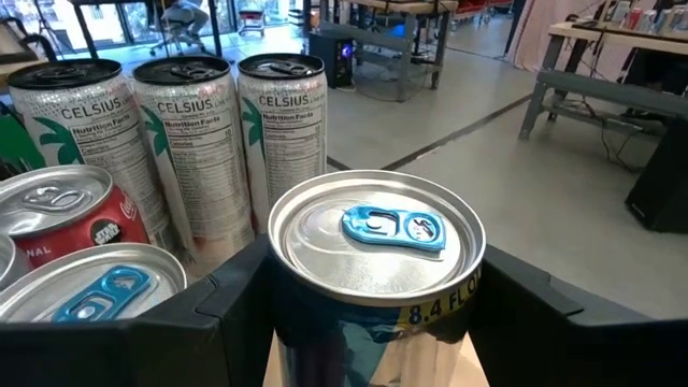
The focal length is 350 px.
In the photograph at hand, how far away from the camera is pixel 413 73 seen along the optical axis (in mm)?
3486

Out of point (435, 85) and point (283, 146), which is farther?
point (435, 85)

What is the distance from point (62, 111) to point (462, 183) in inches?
85.80

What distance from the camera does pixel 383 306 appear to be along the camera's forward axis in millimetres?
67

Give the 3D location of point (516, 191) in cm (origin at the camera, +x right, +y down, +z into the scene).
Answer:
(104.7, 1.0, 210.0)

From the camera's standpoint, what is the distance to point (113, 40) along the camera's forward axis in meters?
3.644

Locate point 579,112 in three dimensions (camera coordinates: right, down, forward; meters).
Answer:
(1.703, -0.559, 2.488)

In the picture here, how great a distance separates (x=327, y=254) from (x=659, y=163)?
2331mm

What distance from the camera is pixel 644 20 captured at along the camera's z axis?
2.036 m

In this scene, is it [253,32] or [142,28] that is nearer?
[142,28]

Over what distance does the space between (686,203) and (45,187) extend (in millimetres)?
2393

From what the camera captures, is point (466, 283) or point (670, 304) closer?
point (466, 283)

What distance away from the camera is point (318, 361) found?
77mm

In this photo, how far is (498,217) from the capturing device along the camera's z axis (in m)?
1.900

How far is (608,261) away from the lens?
164.2cm

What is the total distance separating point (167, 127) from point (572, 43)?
119.47 inches

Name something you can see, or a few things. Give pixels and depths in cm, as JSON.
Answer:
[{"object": "red can", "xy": [65, 219], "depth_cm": 14.2}]

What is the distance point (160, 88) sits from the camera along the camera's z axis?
0.616 feet
